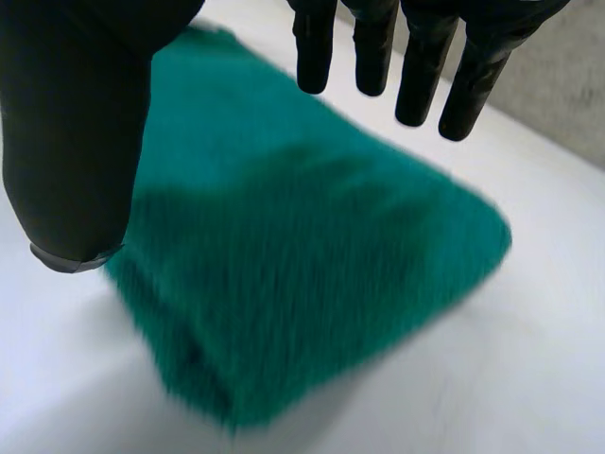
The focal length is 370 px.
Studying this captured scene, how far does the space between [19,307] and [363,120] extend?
29.1cm

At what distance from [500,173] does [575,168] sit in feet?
0.698

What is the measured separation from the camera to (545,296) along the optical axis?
22.7cm

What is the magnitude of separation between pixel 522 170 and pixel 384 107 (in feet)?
0.531

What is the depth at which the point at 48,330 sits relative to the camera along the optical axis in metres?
0.121

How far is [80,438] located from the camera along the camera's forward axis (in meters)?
0.104

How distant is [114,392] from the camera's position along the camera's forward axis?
11.5 cm

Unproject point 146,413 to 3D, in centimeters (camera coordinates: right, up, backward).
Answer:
(-4.7, -5.8, -11.3)

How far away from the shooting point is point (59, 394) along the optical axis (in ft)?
0.357

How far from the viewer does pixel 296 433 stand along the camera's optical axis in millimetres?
122

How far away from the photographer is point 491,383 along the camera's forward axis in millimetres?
162

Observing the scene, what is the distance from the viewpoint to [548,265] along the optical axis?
0.257 m

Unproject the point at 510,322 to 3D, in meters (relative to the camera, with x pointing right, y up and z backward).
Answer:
(0.113, -0.053, -0.198)

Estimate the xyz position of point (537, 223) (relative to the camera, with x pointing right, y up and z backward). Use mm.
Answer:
(195, 0, -303)

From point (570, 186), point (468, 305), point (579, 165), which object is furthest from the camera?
point (579, 165)

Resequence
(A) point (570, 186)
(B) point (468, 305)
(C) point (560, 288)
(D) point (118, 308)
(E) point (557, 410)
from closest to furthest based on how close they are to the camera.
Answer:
(D) point (118, 308) → (E) point (557, 410) → (B) point (468, 305) → (C) point (560, 288) → (A) point (570, 186)

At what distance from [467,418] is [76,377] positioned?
0.466 ft

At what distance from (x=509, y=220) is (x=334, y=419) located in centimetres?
23.0

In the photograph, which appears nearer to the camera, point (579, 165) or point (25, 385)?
point (25, 385)

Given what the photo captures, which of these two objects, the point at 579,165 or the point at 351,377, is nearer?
the point at 351,377

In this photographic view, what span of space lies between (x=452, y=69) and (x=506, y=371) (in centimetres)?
57.7

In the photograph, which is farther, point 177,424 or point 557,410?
point 557,410

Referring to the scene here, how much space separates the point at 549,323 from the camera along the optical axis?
209 mm
